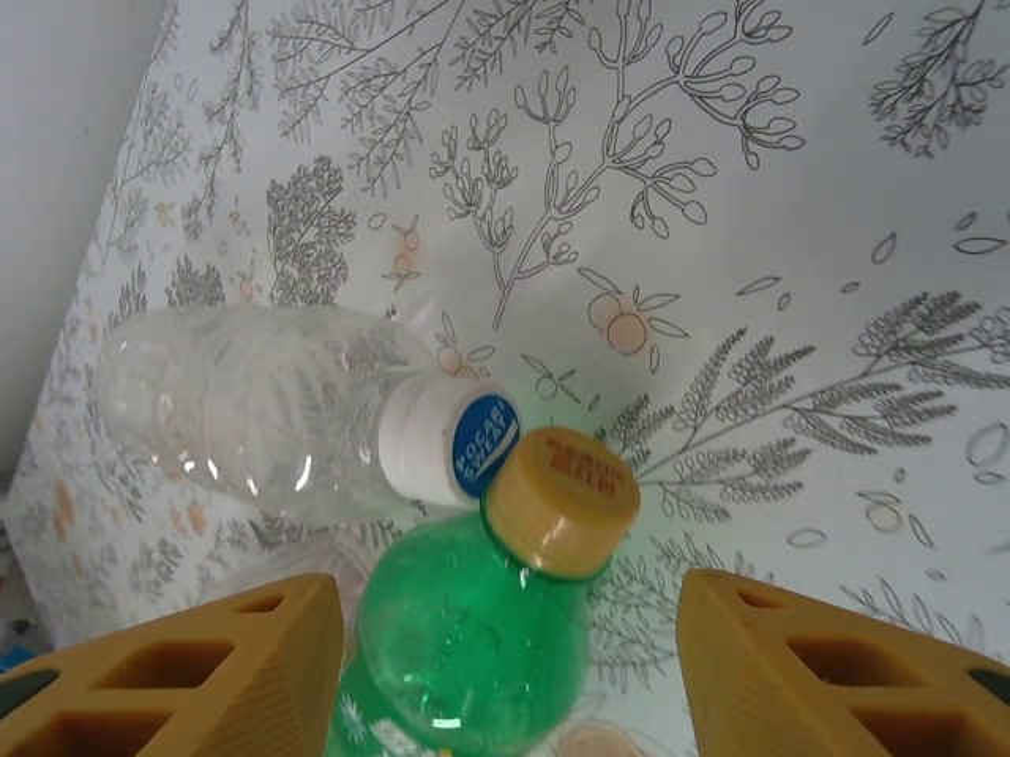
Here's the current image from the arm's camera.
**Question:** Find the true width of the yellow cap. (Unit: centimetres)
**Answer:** ~2.9 centimetres

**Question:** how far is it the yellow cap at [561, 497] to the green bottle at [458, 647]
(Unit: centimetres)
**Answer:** ~4.4 centimetres

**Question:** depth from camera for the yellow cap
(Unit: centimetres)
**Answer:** ~12.3 centimetres

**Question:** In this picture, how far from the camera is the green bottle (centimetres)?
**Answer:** ~13.6 centimetres

